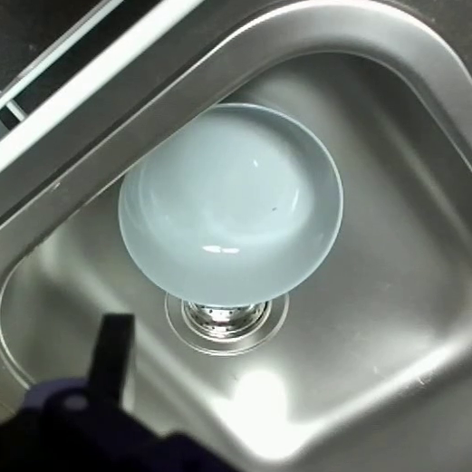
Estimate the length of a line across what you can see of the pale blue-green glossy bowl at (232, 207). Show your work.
Physical size ≈ 18.5 cm
Opposite edges: (146, 276), (322, 144)
Size in the image = sqrt((322 - 146)^2 + (276 - 144)^2) = 220 px
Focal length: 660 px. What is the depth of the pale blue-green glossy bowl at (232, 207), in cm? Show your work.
Distance from the camera = focal length * physical size / size in the image = 660 * 18.5 / 220 = 55.5 cm
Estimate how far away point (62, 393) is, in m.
0.116
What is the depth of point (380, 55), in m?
0.410
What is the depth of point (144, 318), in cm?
66.0
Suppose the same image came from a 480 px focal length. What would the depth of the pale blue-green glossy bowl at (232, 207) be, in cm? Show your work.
Distance from the camera = focal length * physical size / size in the image = 480 * 18.5 / 220 = 40.4 cm
